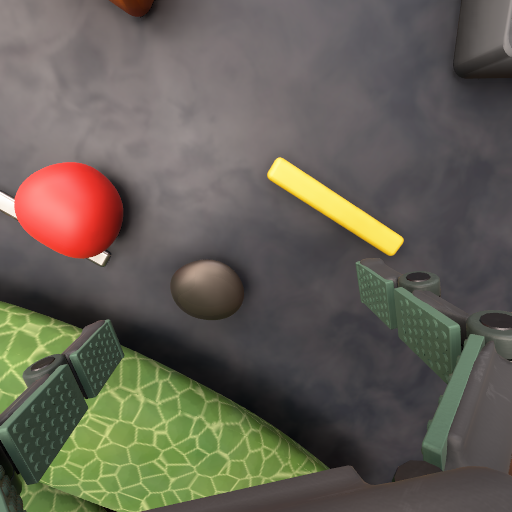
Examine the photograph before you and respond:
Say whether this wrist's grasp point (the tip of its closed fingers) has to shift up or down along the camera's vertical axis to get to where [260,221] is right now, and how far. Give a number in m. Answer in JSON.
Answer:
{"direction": "up", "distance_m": 0.057}

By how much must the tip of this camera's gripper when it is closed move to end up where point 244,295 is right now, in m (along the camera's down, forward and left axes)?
(0.003, 0.080, -0.001)

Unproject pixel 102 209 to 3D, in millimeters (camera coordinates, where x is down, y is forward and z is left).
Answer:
(-28, 181, 93)

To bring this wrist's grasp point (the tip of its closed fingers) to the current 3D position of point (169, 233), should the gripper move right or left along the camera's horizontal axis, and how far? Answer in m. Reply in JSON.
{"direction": "left", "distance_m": 0.056}

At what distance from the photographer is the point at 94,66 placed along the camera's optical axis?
197 mm

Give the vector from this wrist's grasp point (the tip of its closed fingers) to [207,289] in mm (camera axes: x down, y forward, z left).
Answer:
(-6, 50, 25)

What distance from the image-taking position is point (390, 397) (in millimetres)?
284

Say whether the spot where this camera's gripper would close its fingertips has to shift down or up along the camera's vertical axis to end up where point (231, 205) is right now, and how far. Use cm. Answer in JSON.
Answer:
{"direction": "up", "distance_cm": 6.9}

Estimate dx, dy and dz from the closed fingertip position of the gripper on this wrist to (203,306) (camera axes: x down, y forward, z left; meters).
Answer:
(0.008, 0.057, 0.029)

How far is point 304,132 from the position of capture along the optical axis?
0.21 meters

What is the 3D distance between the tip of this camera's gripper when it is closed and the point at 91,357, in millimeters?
75

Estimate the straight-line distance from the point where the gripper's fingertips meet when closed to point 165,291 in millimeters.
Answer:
98

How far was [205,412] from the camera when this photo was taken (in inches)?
8.15

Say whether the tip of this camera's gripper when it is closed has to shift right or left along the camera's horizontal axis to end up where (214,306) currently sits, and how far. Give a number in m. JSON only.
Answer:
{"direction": "left", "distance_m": 0.021}

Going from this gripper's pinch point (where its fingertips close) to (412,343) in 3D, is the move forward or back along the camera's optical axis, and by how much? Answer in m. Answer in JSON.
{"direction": "back", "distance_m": 0.048}

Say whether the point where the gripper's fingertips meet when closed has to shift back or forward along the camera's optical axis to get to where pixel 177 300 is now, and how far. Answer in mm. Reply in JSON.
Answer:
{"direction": "forward", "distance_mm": 60}

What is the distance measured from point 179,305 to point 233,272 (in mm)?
51

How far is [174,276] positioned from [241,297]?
5.3cm

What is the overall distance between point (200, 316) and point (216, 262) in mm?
48

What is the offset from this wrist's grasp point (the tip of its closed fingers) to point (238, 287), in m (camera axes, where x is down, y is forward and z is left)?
(-0.006, 0.057, 0.003)
